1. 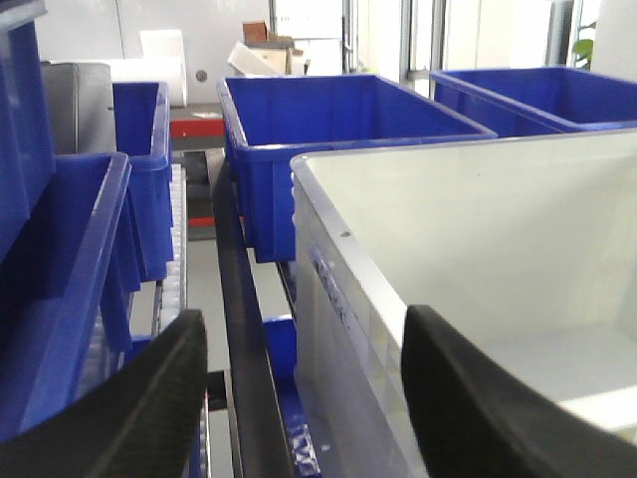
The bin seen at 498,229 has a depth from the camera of 47.0 centimetres.
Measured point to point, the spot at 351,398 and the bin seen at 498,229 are 24.7 centimetres apart.
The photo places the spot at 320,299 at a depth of 35.0 centimetres.
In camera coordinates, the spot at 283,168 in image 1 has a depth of 60.5 centimetres.
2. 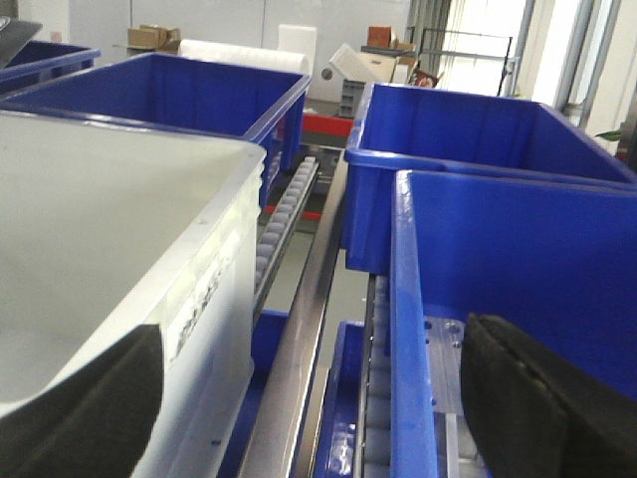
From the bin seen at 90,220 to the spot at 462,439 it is 36.8 centimetres.
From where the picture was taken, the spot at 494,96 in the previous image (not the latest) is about 85.6 centimetres away.
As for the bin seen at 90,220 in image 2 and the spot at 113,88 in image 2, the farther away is the spot at 113,88 in image 2.
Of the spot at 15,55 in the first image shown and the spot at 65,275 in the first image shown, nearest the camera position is the spot at 15,55 in the first image shown.
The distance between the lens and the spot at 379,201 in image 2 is 64.6 centimetres.
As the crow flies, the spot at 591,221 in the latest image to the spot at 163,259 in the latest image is 50.2 centimetres.
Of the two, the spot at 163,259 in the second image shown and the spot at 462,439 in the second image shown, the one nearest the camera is the spot at 163,259 in the second image shown.
